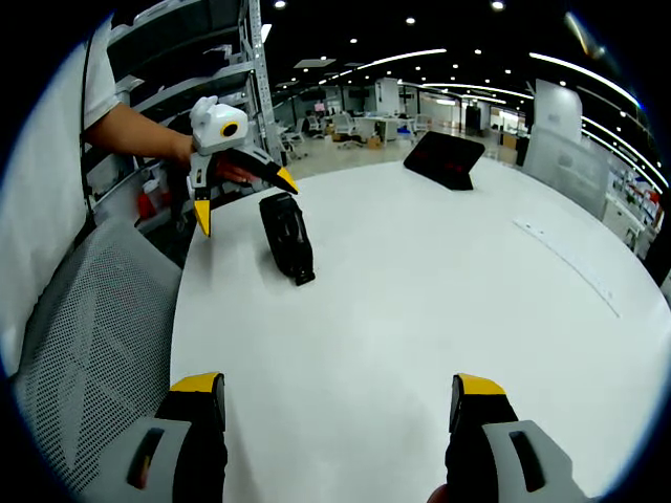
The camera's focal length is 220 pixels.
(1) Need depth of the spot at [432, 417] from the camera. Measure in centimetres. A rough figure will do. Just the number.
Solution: 13
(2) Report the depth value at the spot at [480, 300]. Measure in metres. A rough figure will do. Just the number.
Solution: 0.21
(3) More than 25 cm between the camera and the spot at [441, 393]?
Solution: nope
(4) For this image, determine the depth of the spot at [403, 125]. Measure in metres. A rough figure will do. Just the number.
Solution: 4.08
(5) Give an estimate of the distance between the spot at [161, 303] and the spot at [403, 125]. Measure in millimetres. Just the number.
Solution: 5271
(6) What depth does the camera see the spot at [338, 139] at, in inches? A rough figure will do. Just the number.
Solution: 174
